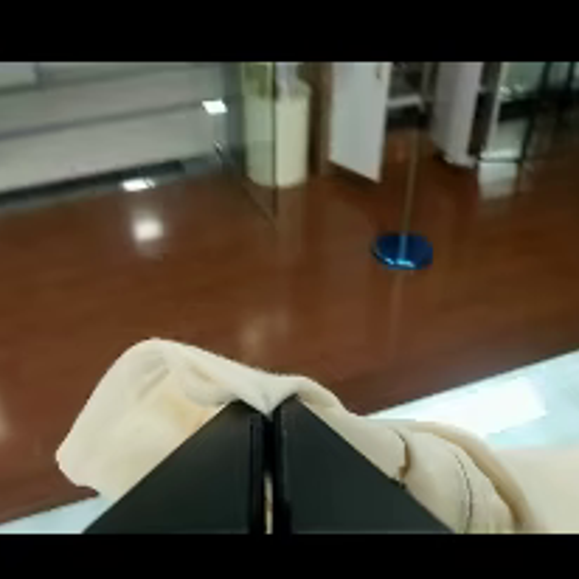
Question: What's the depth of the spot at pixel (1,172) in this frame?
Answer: Estimated at 2.59 metres.

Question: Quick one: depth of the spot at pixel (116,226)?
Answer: Looks like 2.49 metres.

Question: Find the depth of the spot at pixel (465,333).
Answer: I'd estimate 2.04 metres.

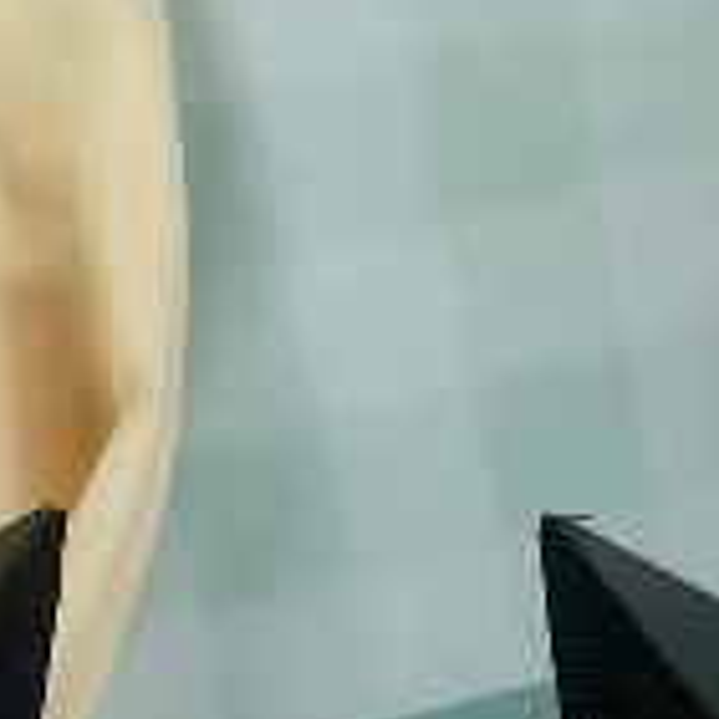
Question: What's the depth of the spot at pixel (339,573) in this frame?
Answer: Estimated at 0.30 metres.

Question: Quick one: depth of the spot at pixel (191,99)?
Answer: Looks like 0.28 metres.

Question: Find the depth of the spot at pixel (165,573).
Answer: I'd estimate 0.29 metres.

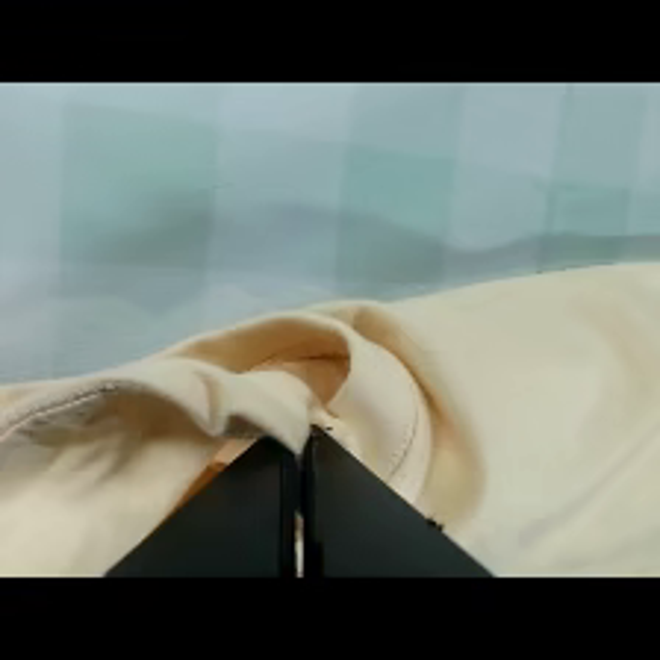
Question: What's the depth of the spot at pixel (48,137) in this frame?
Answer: Estimated at 0.17 metres.

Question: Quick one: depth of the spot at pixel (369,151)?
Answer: Looks like 0.21 metres.

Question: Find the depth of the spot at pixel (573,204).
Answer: I'd estimate 0.24 metres.

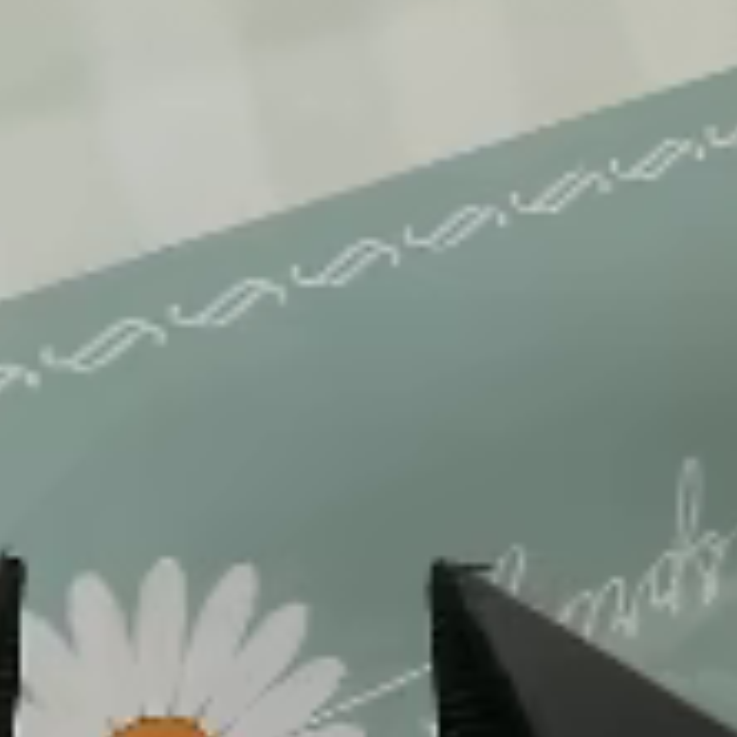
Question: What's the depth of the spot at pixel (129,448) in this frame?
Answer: Estimated at 0.39 metres.

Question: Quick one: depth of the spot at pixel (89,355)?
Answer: Looks like 0.38 metres.

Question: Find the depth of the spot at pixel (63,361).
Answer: I'd estimate 0.38 metres.

